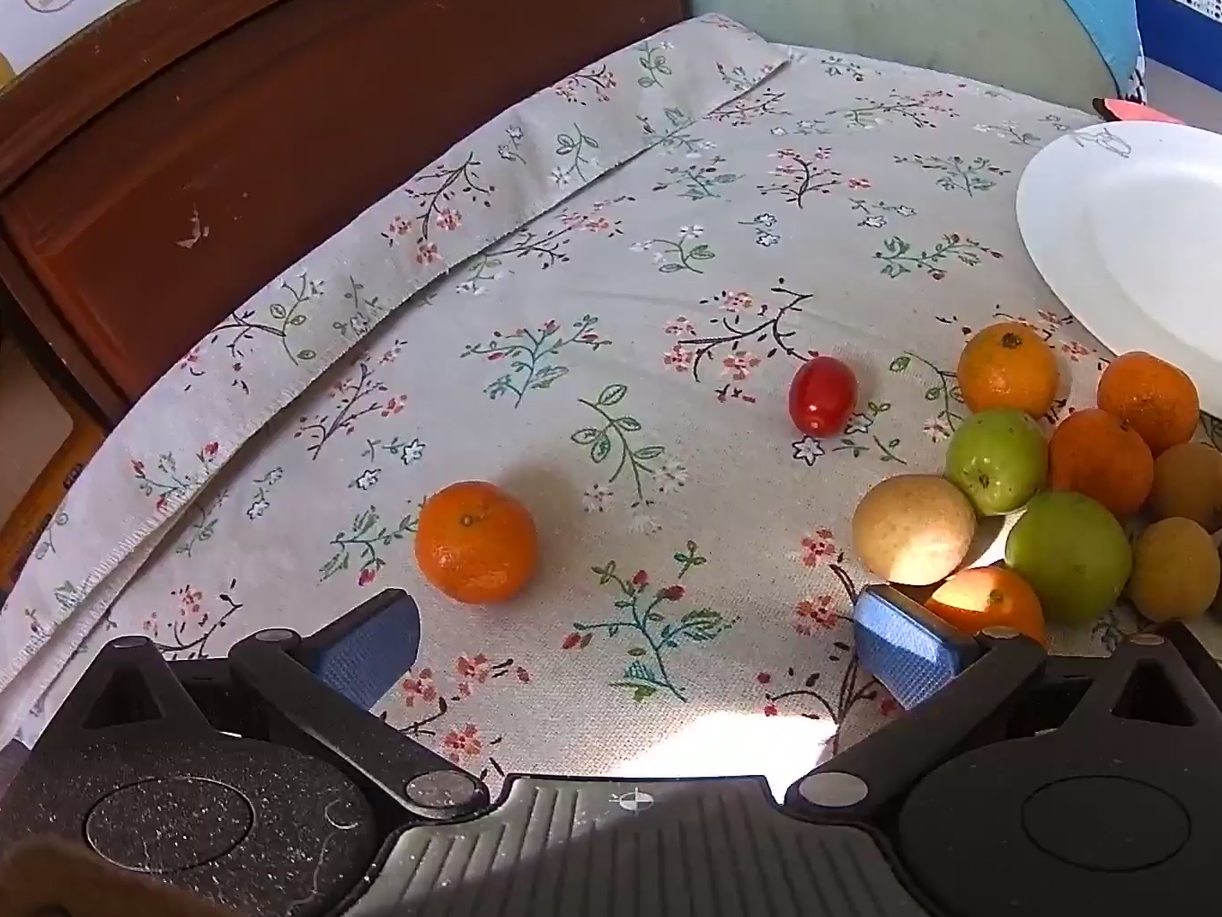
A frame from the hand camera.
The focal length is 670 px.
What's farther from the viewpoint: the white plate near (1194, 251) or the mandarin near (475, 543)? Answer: I'd go with the white plate.
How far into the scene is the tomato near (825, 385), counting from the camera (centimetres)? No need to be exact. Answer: It's about 19 centimetres away.
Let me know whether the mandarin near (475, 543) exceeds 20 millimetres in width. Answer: Yes
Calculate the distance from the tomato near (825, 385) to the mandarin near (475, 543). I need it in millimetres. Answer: My estimate is 105 millimetres.
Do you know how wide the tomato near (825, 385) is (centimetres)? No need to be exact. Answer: It measures about 2 centimetres.
